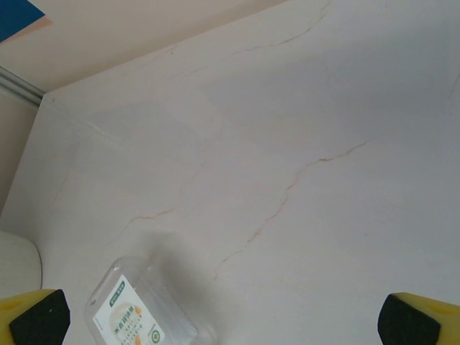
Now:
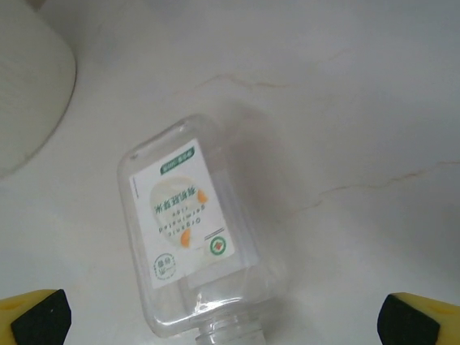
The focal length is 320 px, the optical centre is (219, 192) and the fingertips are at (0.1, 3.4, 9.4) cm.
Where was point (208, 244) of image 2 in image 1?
[150, 338]
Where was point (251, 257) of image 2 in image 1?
[177, 334]
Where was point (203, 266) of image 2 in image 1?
out of view
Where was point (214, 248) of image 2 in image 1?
[154, 339]
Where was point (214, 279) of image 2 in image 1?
out of view
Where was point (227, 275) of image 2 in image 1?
out of view
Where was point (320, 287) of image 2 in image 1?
[237, 331]
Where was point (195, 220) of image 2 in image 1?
[139, 326]
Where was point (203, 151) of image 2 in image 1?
[129, 280]
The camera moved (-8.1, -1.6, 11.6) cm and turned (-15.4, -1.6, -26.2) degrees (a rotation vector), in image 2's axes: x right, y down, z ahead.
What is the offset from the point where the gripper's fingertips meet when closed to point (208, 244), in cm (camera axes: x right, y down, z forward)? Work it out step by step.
In image 1: (150, 338)
Lens distortion: small
Without the rotation = (150, 338) rotated by (15.4, 1.6, 26.2) degrees = (129, 206)
Disparity in x = 129 - 208 = -79 px
Pixels from centre = 129 - 219 = -90 px
Depth = (focal length * move right - pixels from centre * move ahead) / disparity = (320 * (-8.1) - (-90) * 11.6) / (-79) = (-2592 - (-1044)) / (-79) = -1548 / (-79) = 19.6 cm
Right of the camera = (x - centre x) * depth / focal length = (208 - 219) * 19.6 / 320 = -0.7 cm
Down from the camera = (y - centre y) * depth / focal length = (244 - 192) * 19.6 / 320 = 3.2 cm
Offset = (right, down, depth) - fingertips = (-0.7, 3.2, 19.6) - (0.1, 3.4, 9.4) = (-0.8, -0.2, 10.2) cm
Between the fingers? no
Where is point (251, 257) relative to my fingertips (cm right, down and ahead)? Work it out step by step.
In image 1: (177, 334)
Lens distortion: small
Without the rotation = (177, 334) rotated by (15.4, 1.6, 26.2) degrees = (153, 214)
Disparity in x = 153 - 251 = -98 px
Pixels from centre = 153 - 219 = -66 px
Depth = (focal length * move right - pixels from centre * move ahead) / disparity = (320 * (-8.1) - (-66) * 11.6) / (-98) = (-2592 - (-765.6)) / (-98) = -1826.4 / (-98) = 18.6 cm
Right of the camera = (x - centre x) * depth / focal length = (251 - 219) * 18.6 / 320 = 1.9 cm
Down from the camera = (y - centre y) * depth / focal length = (257 - 192) * 18.6 / 320 = 3.8 cm
Offset = (right, down, depth) - fingertips = (1.9, 3.8, 18.6) - (0.1, 3.4, 9.4) = (1.8, 0.4, 9.2) cm
Between the fingers? no
